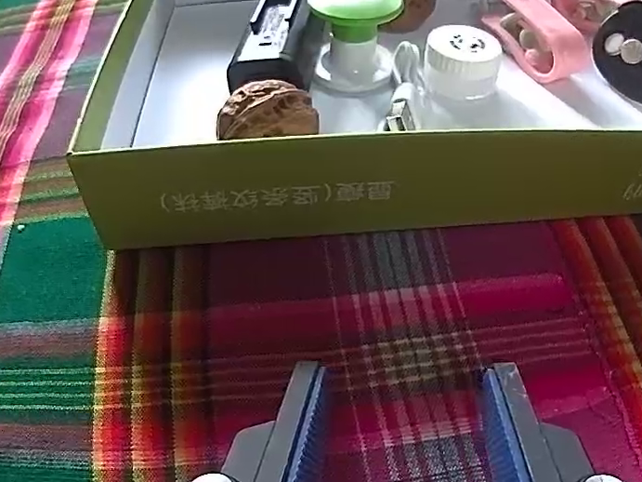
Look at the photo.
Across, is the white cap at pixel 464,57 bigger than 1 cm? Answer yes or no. Yes.
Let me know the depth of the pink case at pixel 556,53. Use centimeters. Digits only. 20.0
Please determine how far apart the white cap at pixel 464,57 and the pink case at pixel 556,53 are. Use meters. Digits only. 0.039
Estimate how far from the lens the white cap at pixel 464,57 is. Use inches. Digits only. 7.4
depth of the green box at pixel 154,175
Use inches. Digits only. 5.0
